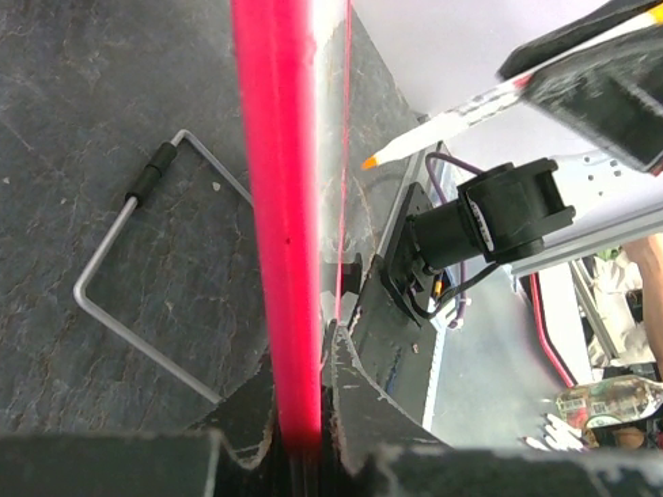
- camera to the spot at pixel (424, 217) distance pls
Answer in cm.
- Approximately 55.2 centimeters.
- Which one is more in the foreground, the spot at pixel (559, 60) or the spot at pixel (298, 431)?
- The spot at pixel (298, 431).
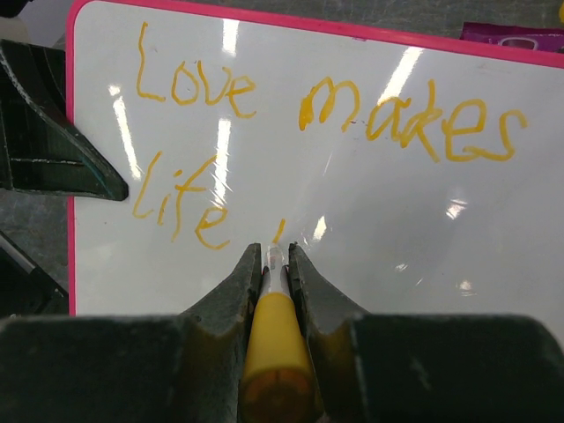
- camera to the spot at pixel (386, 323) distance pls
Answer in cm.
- Approximately 3.5 centimeters.
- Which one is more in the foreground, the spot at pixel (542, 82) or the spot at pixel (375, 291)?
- The spot at pixel (542, 82).
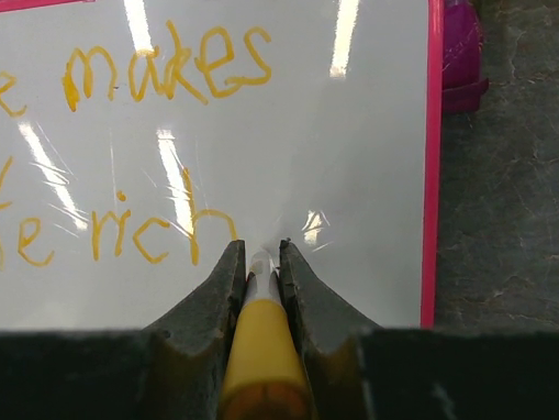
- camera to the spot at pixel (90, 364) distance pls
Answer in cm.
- Approximately 3.3 centimeters.
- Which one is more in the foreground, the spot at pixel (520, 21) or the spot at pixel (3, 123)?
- The spot at pixel (3, 123).
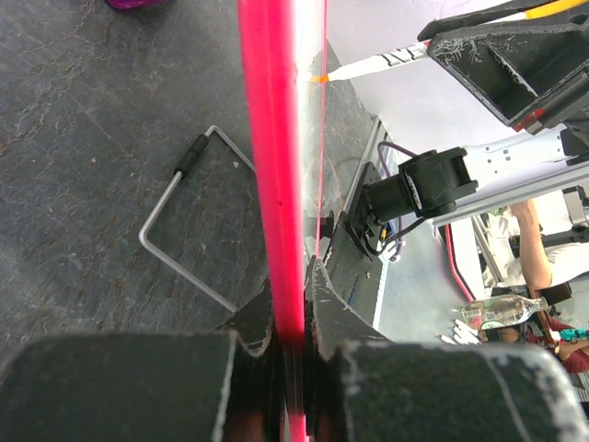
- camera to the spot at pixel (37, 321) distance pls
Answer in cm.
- Approximately 17.8 centimeters.
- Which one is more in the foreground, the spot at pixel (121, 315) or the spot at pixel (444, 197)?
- The spot at pixel (121, 315).
